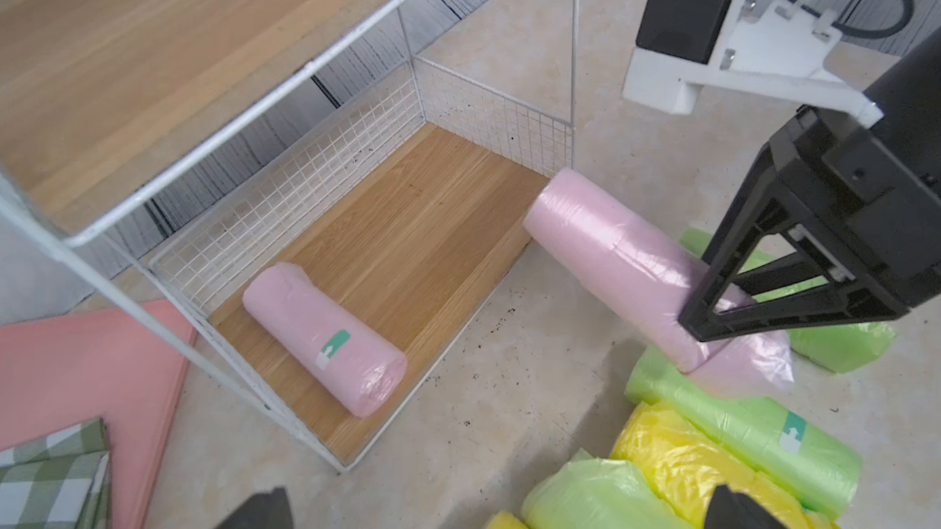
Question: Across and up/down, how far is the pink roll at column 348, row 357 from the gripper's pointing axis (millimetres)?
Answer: Left: 91 millimetres and down: 112 millimetres

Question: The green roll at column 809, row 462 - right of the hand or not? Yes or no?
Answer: Yes

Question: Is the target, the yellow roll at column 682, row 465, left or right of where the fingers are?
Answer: Right

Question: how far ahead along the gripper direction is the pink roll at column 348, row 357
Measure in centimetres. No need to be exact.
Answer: 18 centimetres

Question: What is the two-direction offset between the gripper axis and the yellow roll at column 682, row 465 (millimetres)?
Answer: Right: 112 millimetres and down: 131 millimetres

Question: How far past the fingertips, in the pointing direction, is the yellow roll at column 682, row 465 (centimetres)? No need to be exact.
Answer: 12 centimetres

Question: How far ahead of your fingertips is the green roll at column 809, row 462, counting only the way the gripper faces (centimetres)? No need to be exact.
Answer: 11 centimetres

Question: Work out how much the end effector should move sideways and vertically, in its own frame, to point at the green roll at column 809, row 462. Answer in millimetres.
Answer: Right: 181 millimetres and down: 126 millimetres

